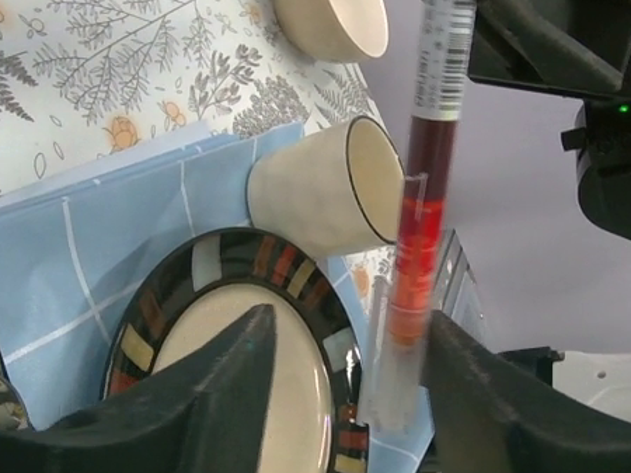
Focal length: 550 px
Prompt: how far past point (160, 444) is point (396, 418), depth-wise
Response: 7.6 cm

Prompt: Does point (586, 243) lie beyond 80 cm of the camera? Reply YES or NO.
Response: NO

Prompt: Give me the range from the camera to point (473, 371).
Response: 9.5 cm

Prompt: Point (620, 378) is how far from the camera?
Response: 38.4 cm

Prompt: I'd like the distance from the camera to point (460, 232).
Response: 71.7 cm

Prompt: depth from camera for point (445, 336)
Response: 11.7 cm

